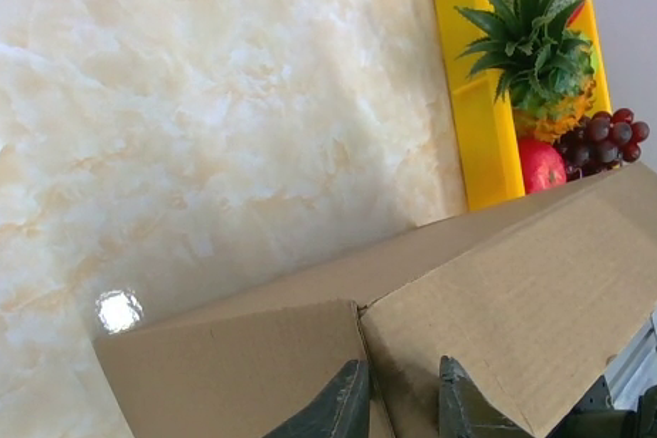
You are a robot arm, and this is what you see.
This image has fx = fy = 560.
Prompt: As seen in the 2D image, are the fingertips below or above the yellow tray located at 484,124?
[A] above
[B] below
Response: [B]

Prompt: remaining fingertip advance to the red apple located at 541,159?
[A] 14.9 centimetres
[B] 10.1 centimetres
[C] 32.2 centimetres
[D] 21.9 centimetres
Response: [C]

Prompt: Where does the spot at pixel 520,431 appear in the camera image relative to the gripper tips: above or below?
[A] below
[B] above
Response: [A]

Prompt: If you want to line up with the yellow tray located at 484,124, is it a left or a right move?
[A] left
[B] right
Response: [B]

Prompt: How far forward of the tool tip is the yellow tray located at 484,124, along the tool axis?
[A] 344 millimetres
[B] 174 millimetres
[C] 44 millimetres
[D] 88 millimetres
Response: [A]

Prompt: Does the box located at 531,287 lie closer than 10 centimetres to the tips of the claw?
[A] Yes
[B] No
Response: [A]

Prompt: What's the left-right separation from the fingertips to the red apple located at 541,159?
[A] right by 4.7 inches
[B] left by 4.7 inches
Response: [A]

